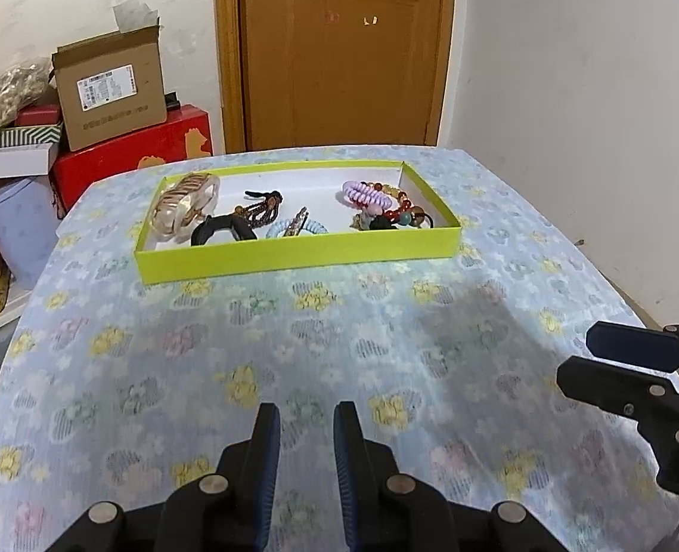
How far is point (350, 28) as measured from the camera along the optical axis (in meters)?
0.979

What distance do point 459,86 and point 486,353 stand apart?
148.8 centimetres

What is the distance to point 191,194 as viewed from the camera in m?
0.296

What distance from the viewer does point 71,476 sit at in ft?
0.470

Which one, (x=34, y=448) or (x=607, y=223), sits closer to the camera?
(x=34, y=448)

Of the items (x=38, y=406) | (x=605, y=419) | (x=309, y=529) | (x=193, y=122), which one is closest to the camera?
(x=309, y=529)

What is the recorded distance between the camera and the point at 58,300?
0.827 feet

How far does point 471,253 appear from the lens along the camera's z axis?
337 mm

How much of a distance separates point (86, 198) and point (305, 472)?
0.451 metres

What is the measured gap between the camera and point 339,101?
112.9cm

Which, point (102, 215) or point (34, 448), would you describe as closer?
point (34, 448)

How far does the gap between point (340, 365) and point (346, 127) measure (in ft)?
3.726

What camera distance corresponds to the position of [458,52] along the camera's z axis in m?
1.275

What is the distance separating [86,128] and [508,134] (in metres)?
1.390

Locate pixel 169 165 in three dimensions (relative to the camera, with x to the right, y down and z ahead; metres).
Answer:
(-0.237, -0.164, 0.468)

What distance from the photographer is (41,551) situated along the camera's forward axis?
0.102 meters

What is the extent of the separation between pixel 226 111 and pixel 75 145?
45.2 cm

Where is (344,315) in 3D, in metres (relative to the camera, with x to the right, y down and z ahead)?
(0.004, 0.028, 0.261)

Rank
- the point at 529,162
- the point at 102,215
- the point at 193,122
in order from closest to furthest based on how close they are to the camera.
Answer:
1. the point at 102,215
2. the point at 193,122
3. the point at 529,162

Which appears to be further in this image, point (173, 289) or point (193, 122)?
point (193, 122)

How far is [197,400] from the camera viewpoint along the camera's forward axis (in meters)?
0.197

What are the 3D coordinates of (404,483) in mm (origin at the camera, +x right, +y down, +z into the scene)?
(16, 47, 74)

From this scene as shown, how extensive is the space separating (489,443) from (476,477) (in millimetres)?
25
